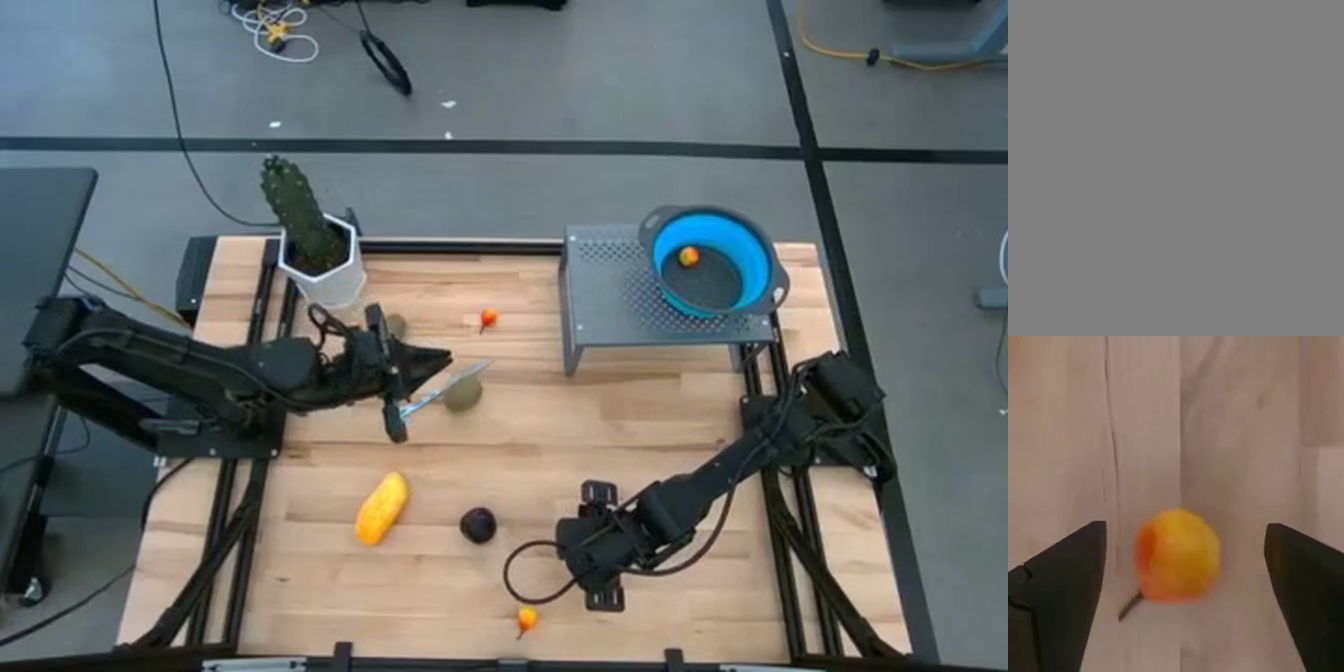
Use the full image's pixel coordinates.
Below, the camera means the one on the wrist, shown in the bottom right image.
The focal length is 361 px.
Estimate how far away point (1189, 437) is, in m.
0.14
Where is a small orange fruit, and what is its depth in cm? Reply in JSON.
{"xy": [1175, 554], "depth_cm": 11.1}
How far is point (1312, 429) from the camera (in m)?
0.13
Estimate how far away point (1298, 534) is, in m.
0.10
